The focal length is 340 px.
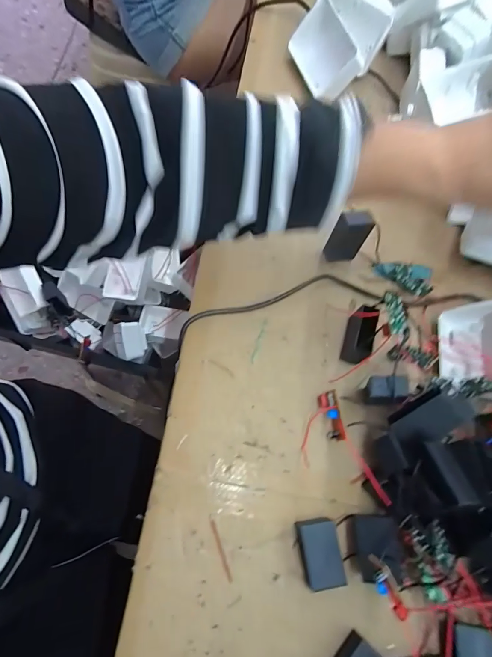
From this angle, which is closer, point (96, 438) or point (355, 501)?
point (355, 501)

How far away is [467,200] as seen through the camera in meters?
0.26

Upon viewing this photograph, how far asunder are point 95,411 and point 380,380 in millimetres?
392

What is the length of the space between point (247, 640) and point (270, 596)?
0.112 ft

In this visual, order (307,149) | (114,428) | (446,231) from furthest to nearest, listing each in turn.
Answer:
(114,428) > (446,231) > (307,149)

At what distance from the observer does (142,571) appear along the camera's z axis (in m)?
0.23

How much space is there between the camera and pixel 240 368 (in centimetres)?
31.0

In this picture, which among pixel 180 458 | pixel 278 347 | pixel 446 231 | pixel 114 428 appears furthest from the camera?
pixel 114 428

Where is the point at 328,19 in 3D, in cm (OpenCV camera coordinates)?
(8.9, -33.7, 45.8)

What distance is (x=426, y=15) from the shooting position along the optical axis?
1.540 ft

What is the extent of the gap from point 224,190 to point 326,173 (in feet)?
0.22

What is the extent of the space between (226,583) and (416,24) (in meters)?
0.64

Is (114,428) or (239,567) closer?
(239,567)

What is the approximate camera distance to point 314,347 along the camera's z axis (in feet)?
1.09

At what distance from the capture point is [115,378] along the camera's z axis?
101.8cm

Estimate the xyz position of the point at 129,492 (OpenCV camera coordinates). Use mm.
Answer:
(-158, 226, 418)

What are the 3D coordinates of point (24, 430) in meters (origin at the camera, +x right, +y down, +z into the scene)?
(-0.265, 0.126, 0.372)

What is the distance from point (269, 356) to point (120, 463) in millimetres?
280

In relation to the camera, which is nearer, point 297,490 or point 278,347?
point 297,490

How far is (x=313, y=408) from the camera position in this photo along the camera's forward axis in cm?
30.9

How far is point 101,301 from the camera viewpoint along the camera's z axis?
562 mm

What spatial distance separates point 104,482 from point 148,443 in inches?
3.20

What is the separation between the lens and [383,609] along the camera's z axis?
24.4 cm
